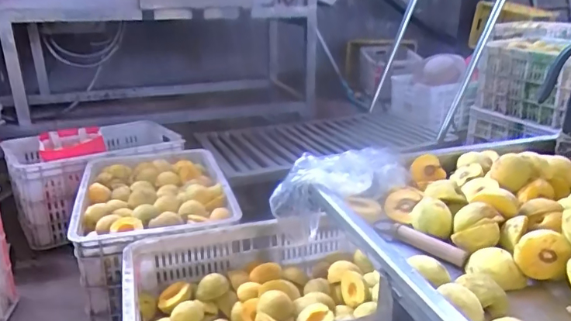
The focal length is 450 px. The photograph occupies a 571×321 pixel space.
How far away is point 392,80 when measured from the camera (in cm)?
259.9

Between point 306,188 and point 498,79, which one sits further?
point 498,79

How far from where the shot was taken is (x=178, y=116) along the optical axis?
2892 millimetres

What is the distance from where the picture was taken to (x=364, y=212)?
0.679 m

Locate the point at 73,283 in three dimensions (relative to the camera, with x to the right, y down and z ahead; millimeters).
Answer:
(-621, 360, 1329)

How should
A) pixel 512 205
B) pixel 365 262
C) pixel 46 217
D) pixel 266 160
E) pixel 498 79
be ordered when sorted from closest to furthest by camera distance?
pixel 512 205 < pixel 365 262 < pixel 46 217 < pixel 498 79 < pixel 266 160

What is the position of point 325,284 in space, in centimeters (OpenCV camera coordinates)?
(8.2, 25.6, 93.2)

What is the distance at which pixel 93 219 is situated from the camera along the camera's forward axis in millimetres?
1092

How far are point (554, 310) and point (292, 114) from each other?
2206 millimetres

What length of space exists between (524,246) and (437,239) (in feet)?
0.370

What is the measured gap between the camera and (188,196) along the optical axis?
3.892 ft

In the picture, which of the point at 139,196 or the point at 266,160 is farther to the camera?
the point at 266,160

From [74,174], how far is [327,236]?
3.124 feet

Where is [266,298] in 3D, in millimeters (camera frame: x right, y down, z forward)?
(-33, 240, 792)

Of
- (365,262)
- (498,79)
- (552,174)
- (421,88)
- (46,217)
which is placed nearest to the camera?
(552,174)

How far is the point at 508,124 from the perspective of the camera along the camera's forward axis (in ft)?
5.989

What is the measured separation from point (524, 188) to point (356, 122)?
5.600ft

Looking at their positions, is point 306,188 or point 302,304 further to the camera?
point 302,304

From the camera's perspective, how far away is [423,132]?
7.627 ft

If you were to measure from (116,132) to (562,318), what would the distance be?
1972 millimetres

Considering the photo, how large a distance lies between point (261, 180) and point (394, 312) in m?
1.078

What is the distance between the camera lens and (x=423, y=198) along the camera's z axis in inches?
27.03

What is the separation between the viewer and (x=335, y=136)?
2402 mm
